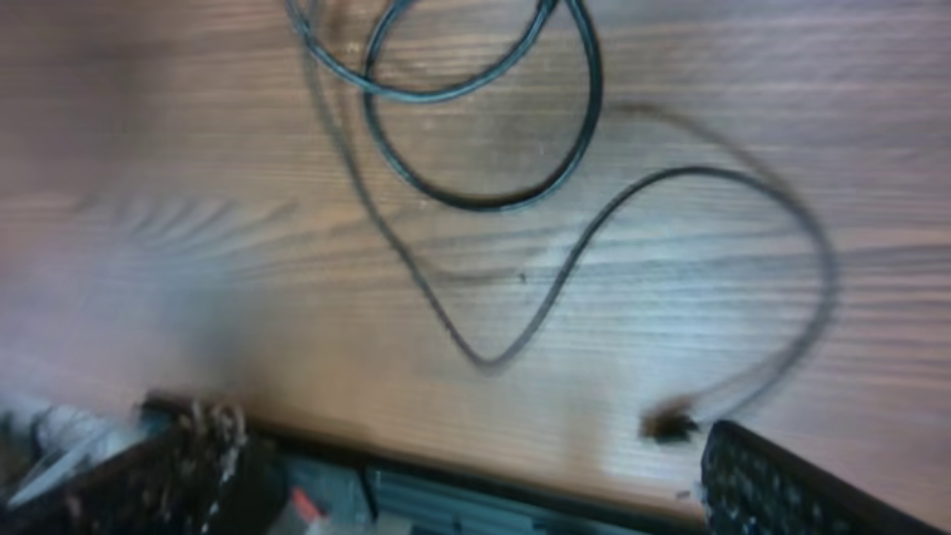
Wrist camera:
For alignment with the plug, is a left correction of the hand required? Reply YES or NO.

NO

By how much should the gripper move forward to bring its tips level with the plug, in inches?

5.6 inches

